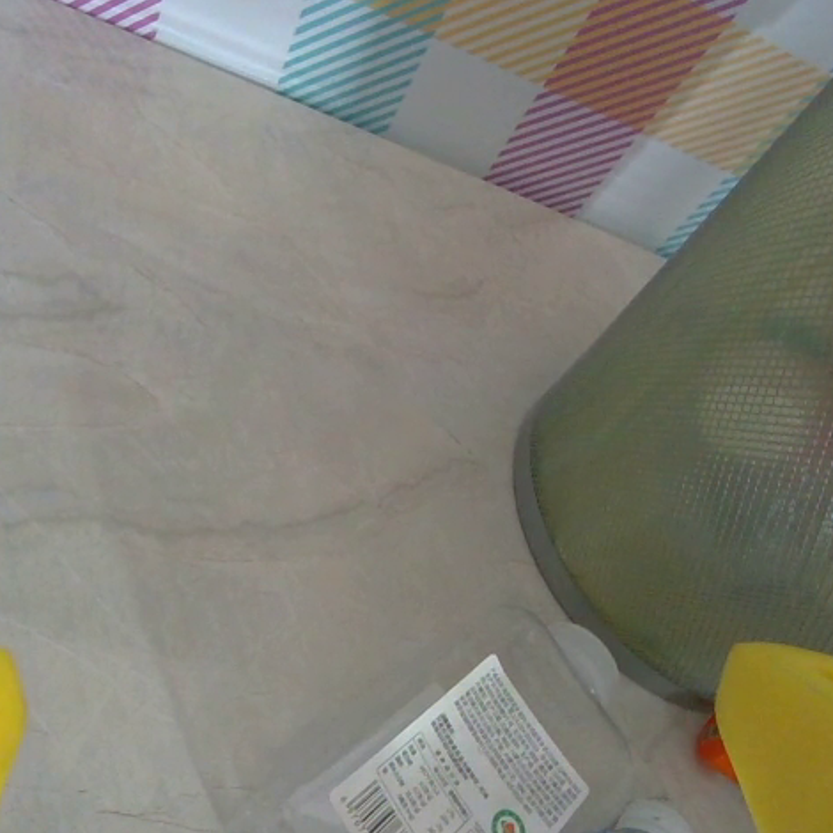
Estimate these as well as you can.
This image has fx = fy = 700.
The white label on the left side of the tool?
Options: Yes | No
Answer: No
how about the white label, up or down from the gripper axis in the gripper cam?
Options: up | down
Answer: down
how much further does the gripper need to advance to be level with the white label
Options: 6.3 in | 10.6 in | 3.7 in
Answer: 3.7 in
